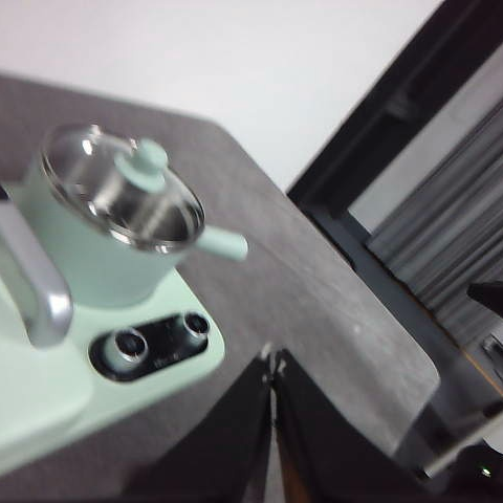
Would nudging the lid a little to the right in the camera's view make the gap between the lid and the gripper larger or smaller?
smaller

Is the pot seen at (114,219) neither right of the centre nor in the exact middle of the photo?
yes

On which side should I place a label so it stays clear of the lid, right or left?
right

